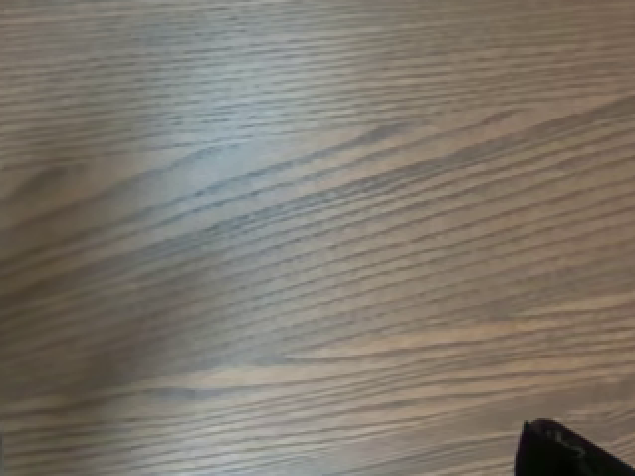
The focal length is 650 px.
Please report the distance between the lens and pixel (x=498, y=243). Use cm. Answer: 39.4
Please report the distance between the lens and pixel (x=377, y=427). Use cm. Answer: 38.3
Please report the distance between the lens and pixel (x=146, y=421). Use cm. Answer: 34.9
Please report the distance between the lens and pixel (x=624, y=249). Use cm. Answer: 41.6
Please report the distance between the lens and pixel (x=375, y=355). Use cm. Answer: 37.9
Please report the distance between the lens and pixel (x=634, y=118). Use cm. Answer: 41.0
